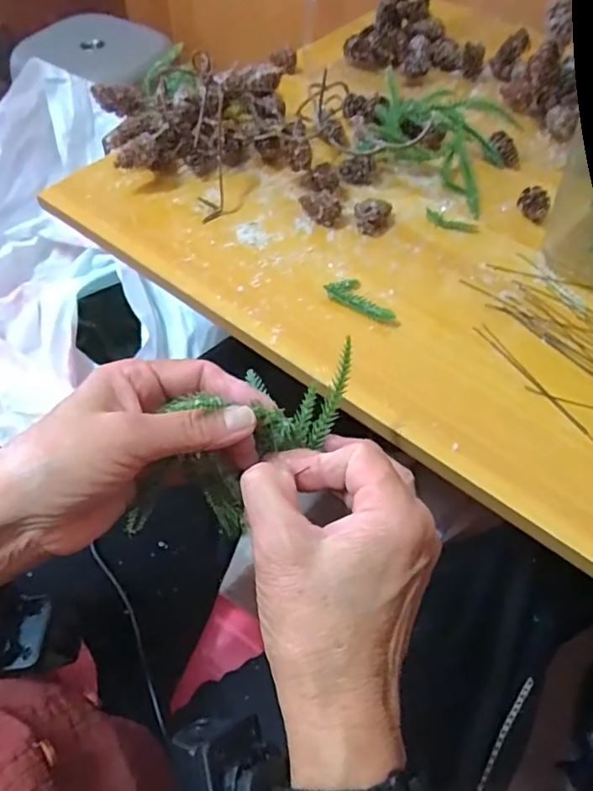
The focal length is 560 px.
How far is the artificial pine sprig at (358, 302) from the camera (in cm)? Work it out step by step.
Edges: (324, 285), (396, 318)
Physical size ≈ 5.7 cm
Size in pixels = √((396 − 324)² + (318 − 285)²) = 79 px
Distance = focal length × physical size ÷ size in pixels = 560 × 5.7 ÷ 79 = 40.4 cm
